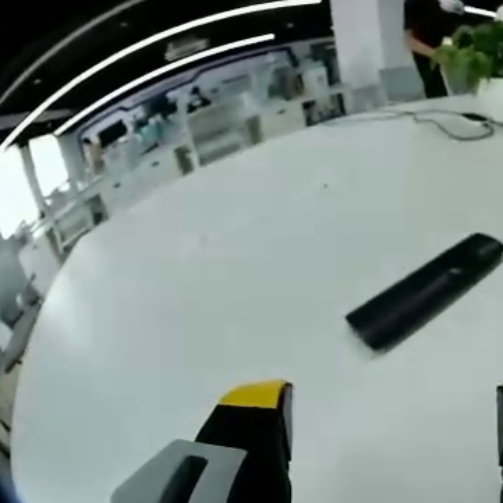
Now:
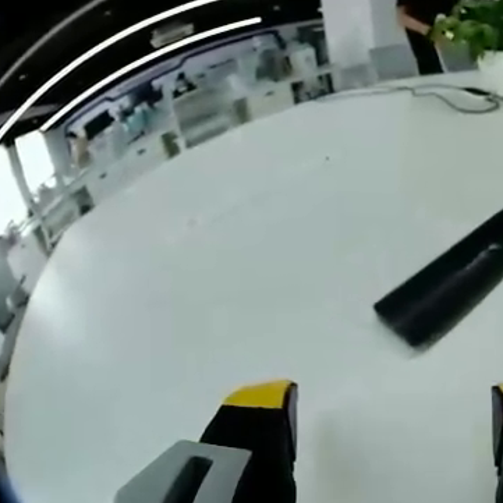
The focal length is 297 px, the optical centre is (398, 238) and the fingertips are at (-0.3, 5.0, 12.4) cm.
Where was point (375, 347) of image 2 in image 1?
[347, 354]
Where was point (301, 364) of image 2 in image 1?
[294, 370]
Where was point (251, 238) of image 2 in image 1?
[254, 257]
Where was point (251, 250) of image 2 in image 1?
[253, 267]
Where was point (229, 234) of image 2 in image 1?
[234, 253]
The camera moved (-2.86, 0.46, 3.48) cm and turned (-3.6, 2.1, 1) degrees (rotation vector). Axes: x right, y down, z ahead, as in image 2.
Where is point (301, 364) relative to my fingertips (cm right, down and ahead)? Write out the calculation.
Match in image 1: (294, 370)
Lens distortion: too large to triangulate
Depth by eye: about 15.4 cm
Right of the camera: about -5.6 cm
Down from the camera: about 7.3 cm
Offset = (right, down, depth) - fingertips = (-5.6, 7.3, 15.4) - (-0.3, 5.0, 12.4) = (-5.3, 2.3, 3.0) cm
Between the fingers? no
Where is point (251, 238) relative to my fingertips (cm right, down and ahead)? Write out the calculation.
Match in image 1: (254, 257)
Lens distortion: too large to triangulate
Depth by eye: about 26.0 cm
Right of the camera: about -14.2 cm
Down from the camera: about 0.0 cm
Offset = (right, down, depth) - fingertips = (-14.2, 0.0, 26.0) - (-0.3, 5.0, 12.4) = (-13.9, -5.0, 13.6) cm
Between the fingers? no
